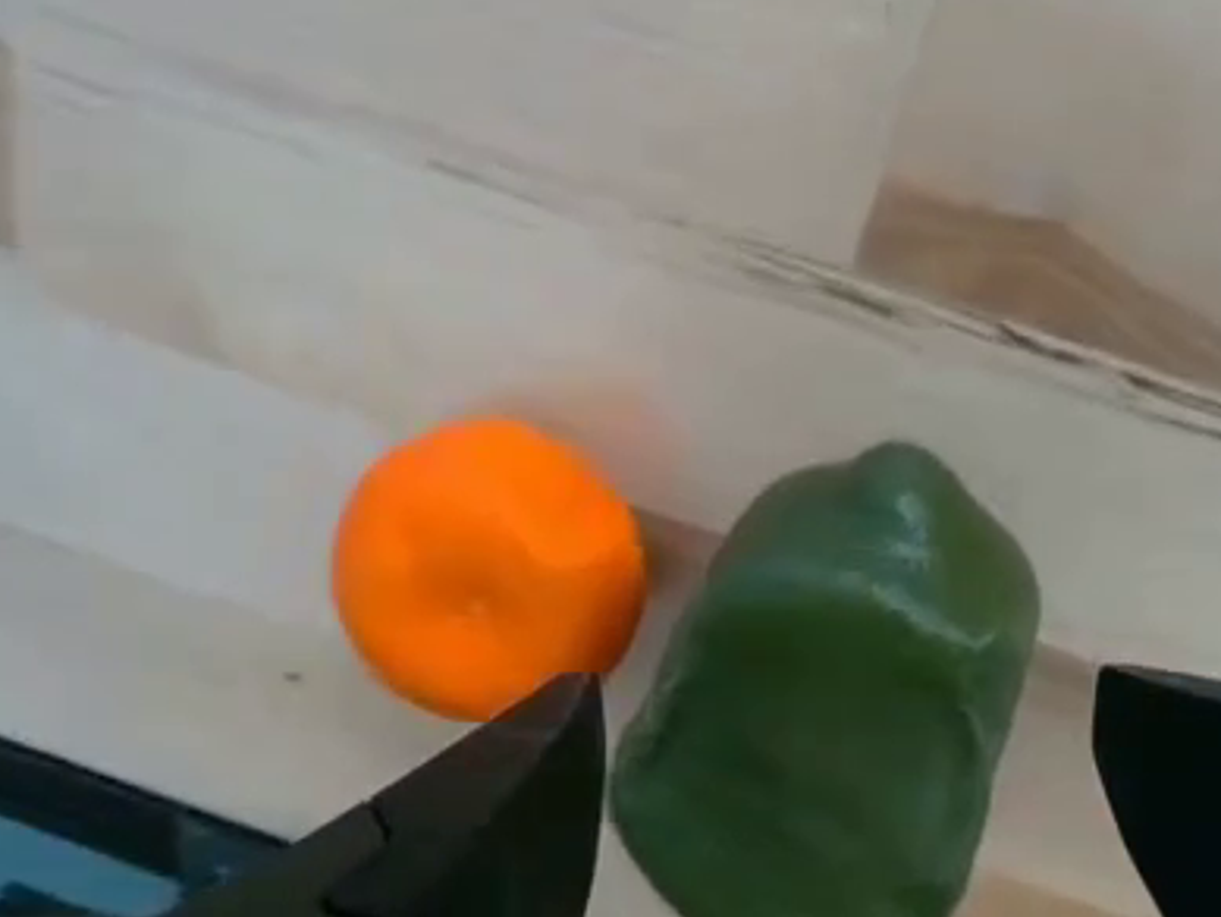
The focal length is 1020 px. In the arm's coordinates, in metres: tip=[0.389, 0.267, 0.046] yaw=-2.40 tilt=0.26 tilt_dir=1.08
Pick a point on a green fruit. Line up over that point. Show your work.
Green fruit: at (808, 758)
Going straight down, the gripper lands at: (866, 689)
Error right in the image ≈ -0.006 m
Error up in the image ≈ -0.009 m
Image right, in the arm's axes = (cos(yaw), sin(yaw)) = (cos(-2.40), sin(-2.40)) = (-0.737, -0.675)
Image up, in the arm's axes = (-sin(yaw), cos(yaw)) = (0.675, -0.737)
Move = error right × image right + error up × image up = -0.006 × (-0.737, -0.675) + (-0.009) × (0.675, -0.737) = (-0.002, 0.011) m
Target = tip + move = (0.389, 0.267) + (-0.002, 0.011) = (0.387, 0.278) m
Length of the move = √((-0.002)² + 0.011²) = 0.011 m
Lined up already (within 0.02 m)? 0.011 < 0.02, so yes
